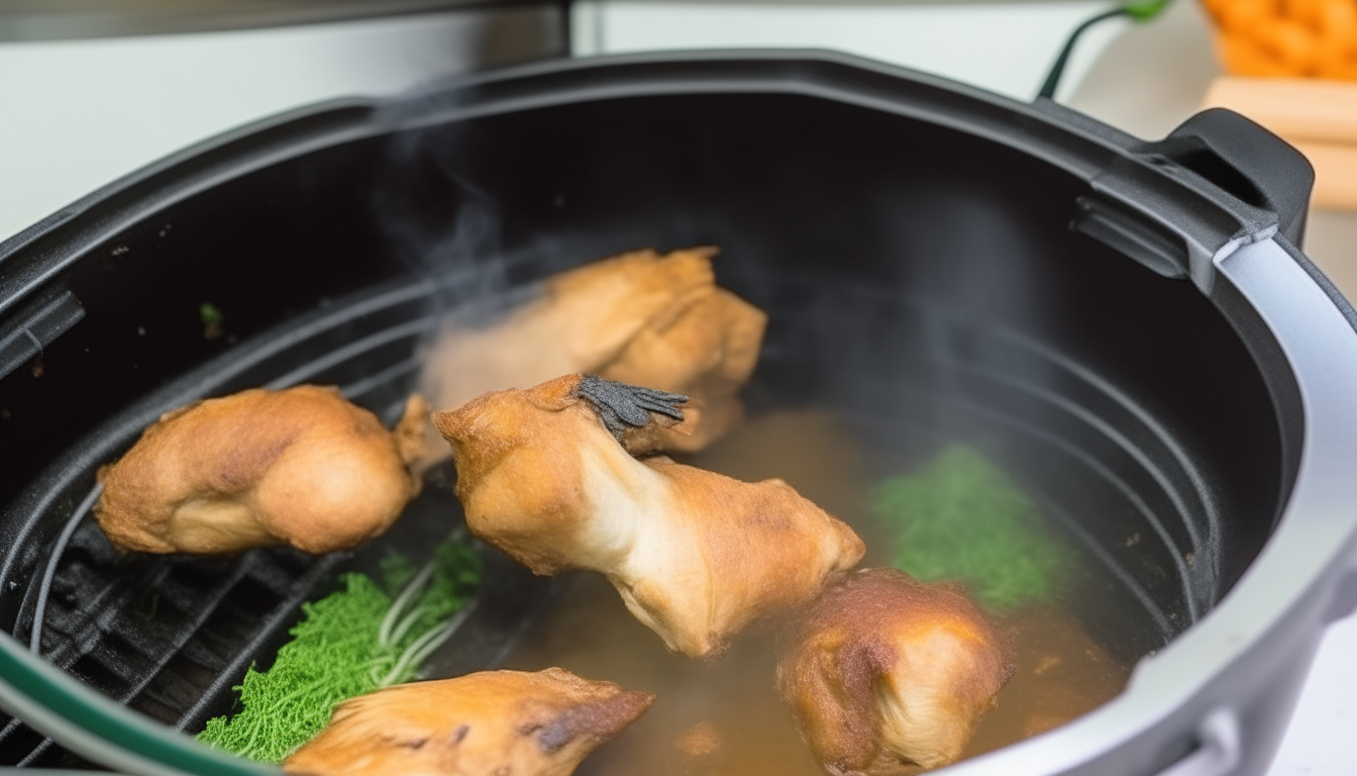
Input: Find which of the golden brown chicken piece located at (x=637, y=510) and the point at (x=893, y=156) lies farther from the camera.
Output: The point at (x=893, y=156)
Input: the camera and the green herb leaf located at (x=342, y=653) more than 20 cm apart?
Output: Yes
Input: So how far away from us is the point at (x=138, y=72) in this picture?
Output: About 46.0 cm
Input: What's the distance between the golden brown chicken piece located at (x=637, y=510) and the green herb leaf located at (x=342, y=653)?
Output: About 8.7 cm
